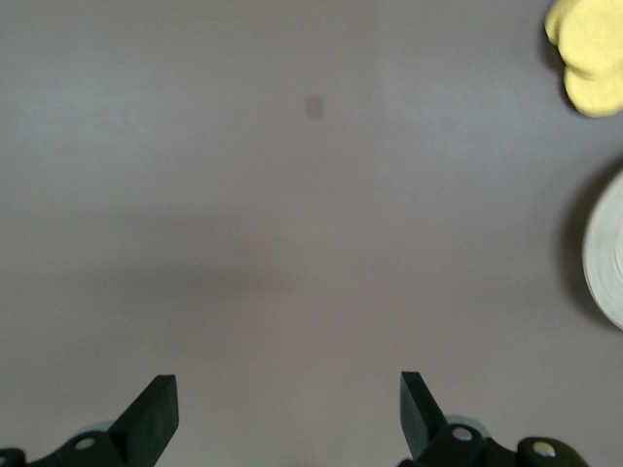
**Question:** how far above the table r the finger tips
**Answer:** 42.4 cm

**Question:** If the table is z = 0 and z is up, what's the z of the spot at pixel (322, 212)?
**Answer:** 0.0 cm

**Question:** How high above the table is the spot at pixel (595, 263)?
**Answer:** 3.8 cm

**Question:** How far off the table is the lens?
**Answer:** 57.2 cm

